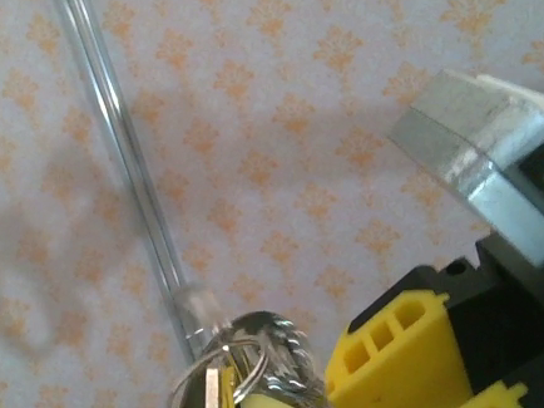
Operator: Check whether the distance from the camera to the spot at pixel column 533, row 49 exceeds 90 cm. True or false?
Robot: False
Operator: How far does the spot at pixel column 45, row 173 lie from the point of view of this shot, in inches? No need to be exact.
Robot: 24 in
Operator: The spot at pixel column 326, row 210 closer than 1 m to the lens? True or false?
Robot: True
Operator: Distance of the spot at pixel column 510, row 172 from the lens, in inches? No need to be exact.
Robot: 4 in
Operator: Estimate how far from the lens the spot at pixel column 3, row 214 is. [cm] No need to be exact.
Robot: 55 cm
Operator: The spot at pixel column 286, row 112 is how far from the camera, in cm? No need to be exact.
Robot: 66 cm
